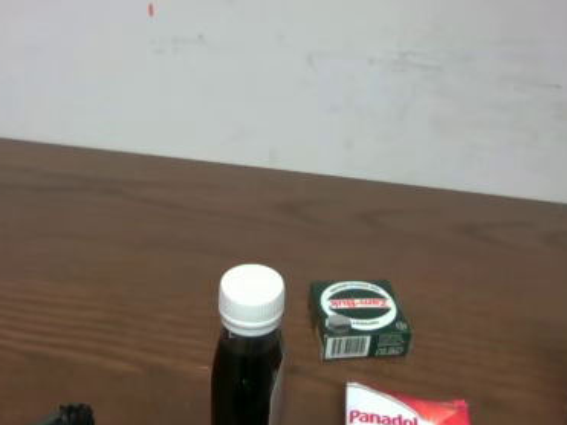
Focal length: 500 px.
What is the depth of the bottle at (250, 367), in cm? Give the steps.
True size ~ 3.4 cm
Edge pixels: (212, 365), (282, 370)
Size in pixels = sqrt((282 - 212)**2 + (370 - 365)**2) = 70 px
Depth = focal length * true size / size in pixels = 500 * 3.4 / 70 = 24.3 cm
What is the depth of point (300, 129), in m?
0.583
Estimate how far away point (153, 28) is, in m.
0.536
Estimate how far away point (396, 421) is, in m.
0.265
